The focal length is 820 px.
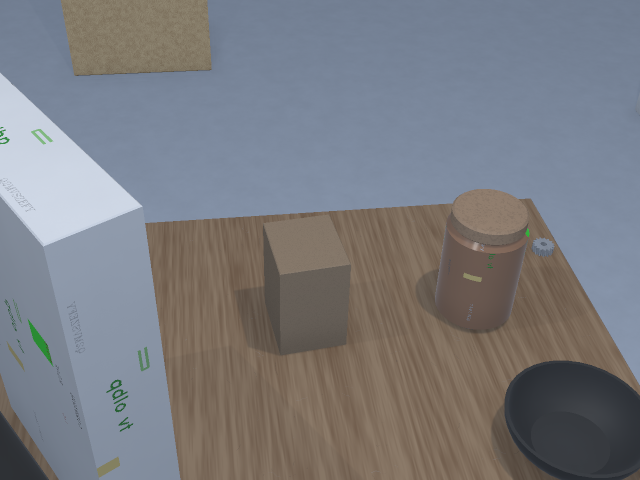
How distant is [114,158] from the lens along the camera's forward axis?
7.798ft

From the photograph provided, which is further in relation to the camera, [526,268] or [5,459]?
[526,268]

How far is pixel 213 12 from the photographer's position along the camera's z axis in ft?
10.54

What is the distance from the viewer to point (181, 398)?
70.0 cm

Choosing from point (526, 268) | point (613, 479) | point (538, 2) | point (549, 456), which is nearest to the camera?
point (613, 479)

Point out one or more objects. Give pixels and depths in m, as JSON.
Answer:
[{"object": "bowl", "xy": [575, 421], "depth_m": 0.686}, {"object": "box", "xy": [306, 283], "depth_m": 0.695}]

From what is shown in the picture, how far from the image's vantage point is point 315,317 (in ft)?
2.37

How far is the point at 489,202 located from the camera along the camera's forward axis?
0.73 metres

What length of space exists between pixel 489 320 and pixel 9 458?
0.54 meters

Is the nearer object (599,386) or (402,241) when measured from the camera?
(599,386)

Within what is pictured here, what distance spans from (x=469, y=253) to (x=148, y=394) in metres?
0.34

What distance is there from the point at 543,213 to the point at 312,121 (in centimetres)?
78.4

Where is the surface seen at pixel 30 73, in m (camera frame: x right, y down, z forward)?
(-0.986, -0.567, 2.776)

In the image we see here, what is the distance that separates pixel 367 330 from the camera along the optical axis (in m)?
0.77

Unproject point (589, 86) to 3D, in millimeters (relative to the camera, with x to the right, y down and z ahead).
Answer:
(925, -527, 2799)

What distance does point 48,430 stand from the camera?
0.58 metres

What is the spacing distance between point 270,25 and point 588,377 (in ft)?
8.68

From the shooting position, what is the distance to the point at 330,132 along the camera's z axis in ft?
8.27
